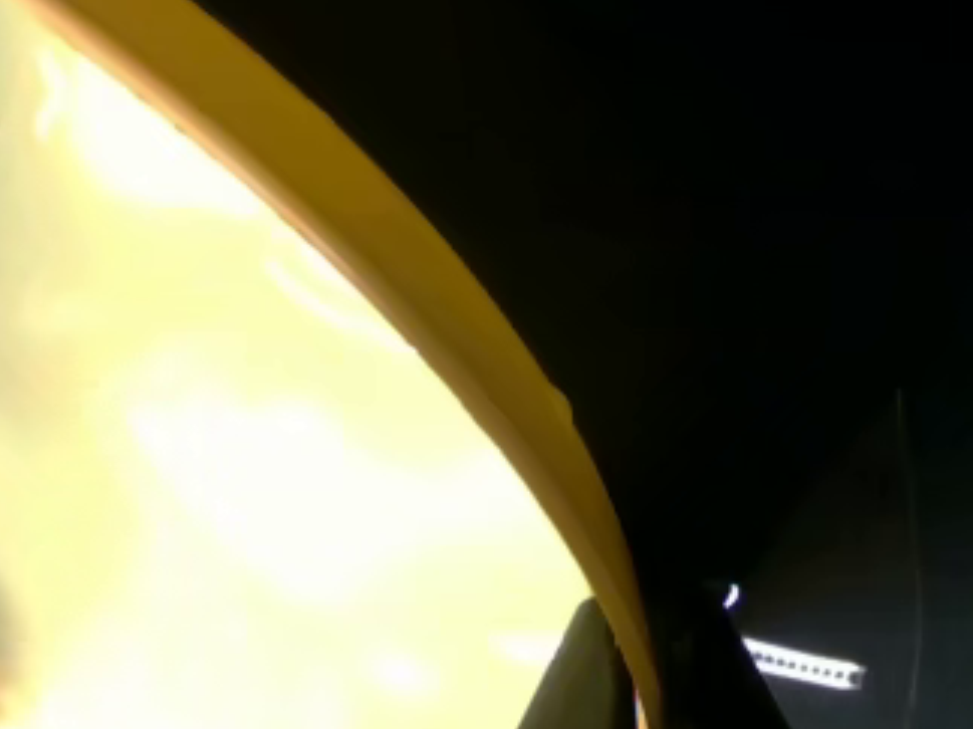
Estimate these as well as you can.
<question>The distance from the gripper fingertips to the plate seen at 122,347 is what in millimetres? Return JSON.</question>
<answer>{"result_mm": 59}</answer>
